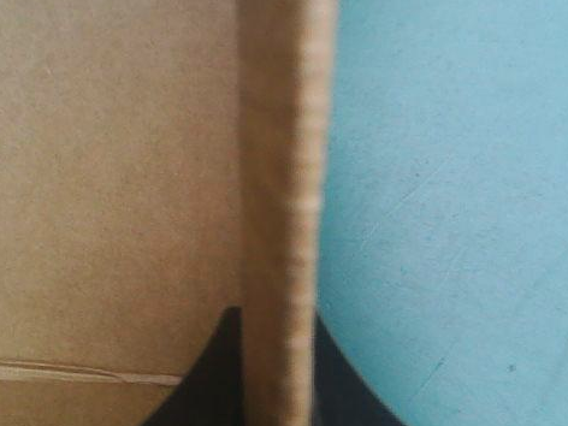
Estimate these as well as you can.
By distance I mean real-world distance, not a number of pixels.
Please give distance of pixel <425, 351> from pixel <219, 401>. About 0.271 m, straight-line.
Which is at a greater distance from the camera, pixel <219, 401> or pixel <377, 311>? Pixel <377, 311>, it's more distant.
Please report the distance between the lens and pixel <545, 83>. 0.354 m from the camera.
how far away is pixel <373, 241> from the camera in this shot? It's roughly 0.347 m from the lens.
